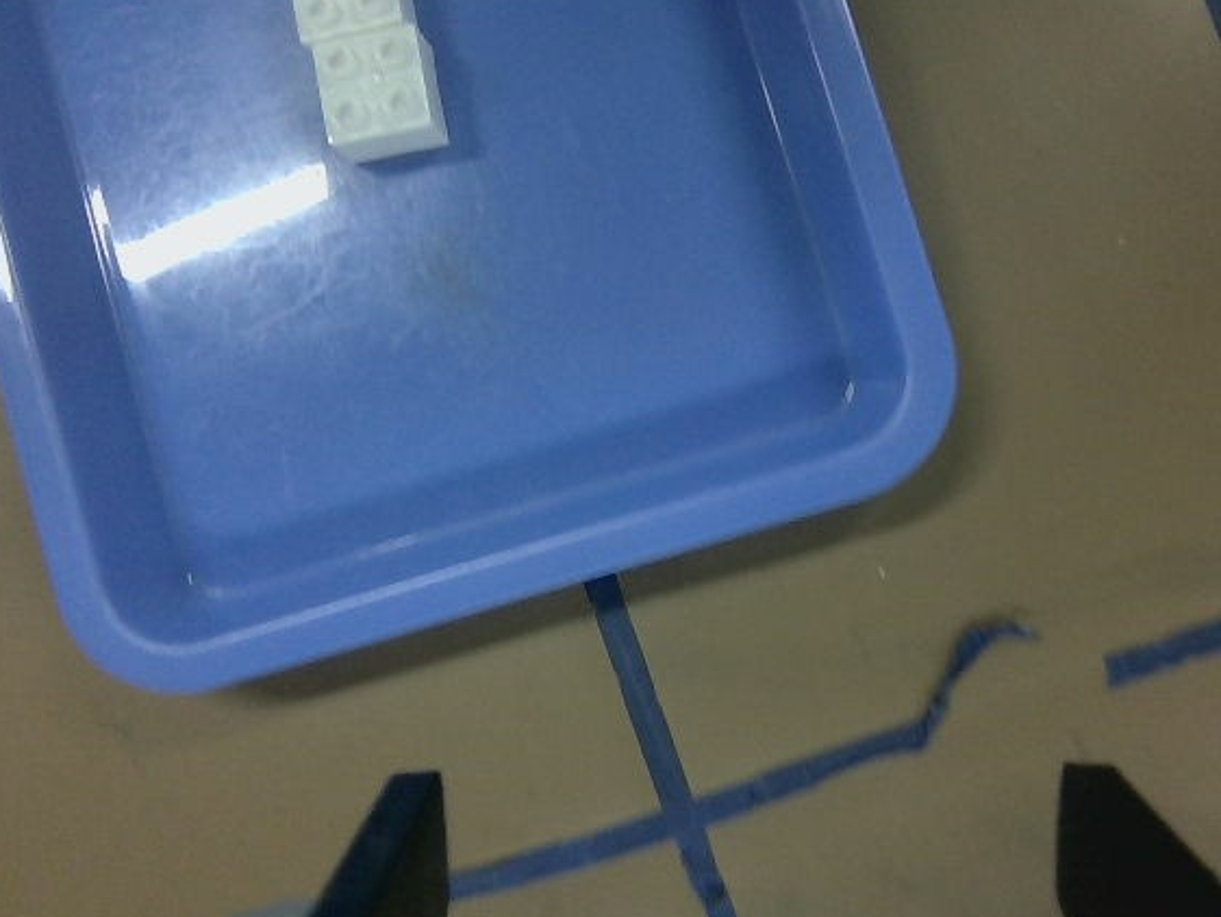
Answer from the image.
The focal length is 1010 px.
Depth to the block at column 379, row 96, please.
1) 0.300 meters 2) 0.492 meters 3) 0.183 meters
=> 1
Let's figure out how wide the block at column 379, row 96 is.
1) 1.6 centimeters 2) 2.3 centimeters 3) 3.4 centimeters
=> 3
